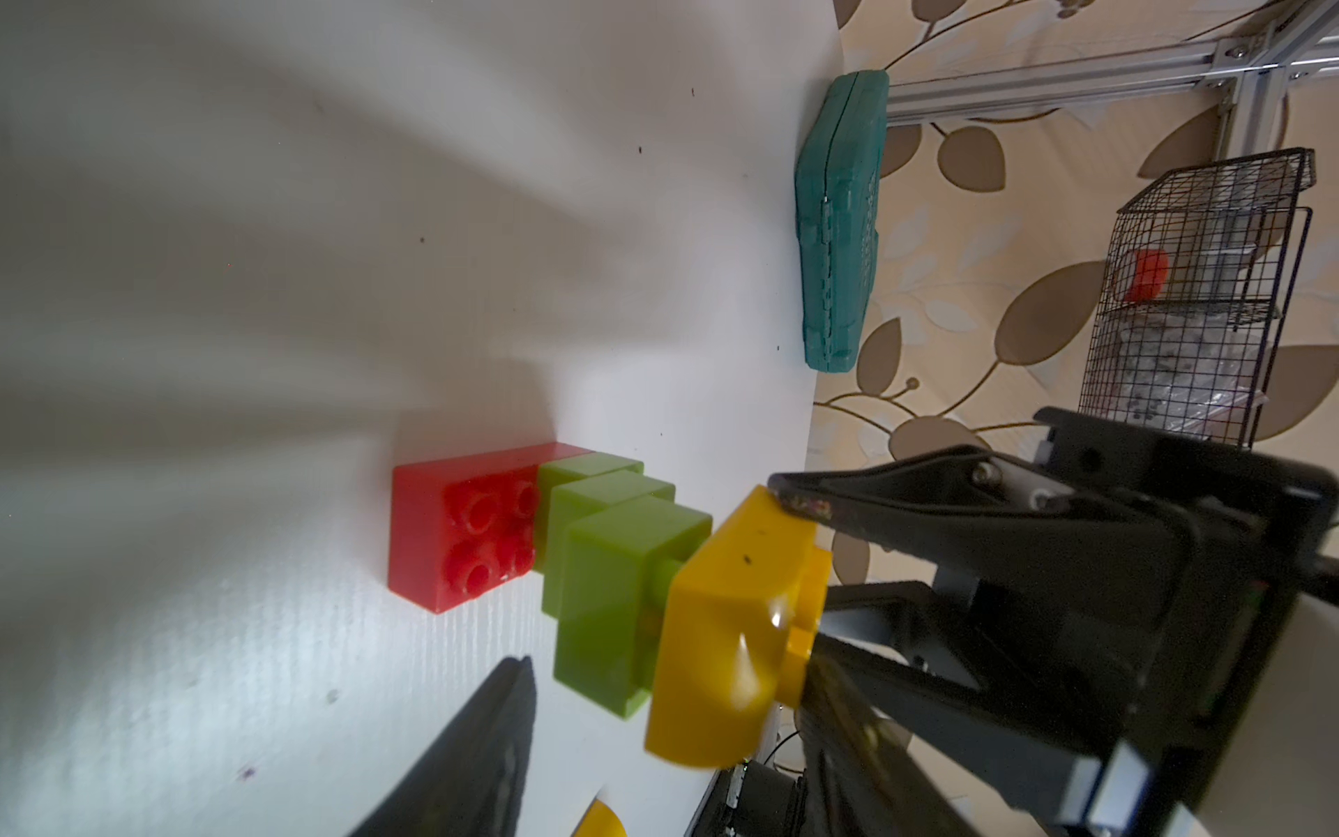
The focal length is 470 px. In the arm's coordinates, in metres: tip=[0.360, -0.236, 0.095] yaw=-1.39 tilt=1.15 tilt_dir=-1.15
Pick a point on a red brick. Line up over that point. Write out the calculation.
Red brick: at (465, 537)
Where the gripper would land: (461, 604)
Offset right in the image ≈ 0.005 m
Offset up in the image ≈ 0.014 m
Image right, in the arm's axes = (cos(yaw), sin(yaw)) = (cos(-1.39), sin(-1.39)) = (0.180, -0.984)
Image up, in the arm's axes = (-sin(yaw), cos(yaw)) = (0.984, 0.180)
Move = offset right · image right + offset up · image up = 0.005 · (0.180, -0.984) + 0.014 · (0.984, 0.180) = (0.015, -0.002) m
New position = tip + move = (0.360, -0.236) + (0.015, -0.002) = (0.375, -0.238) m
Distance to move = √(0.015² + (-0.002)²) = 0.015 m
Lined up already (within 0.02 m)? 0.015 < 0.02, so yes
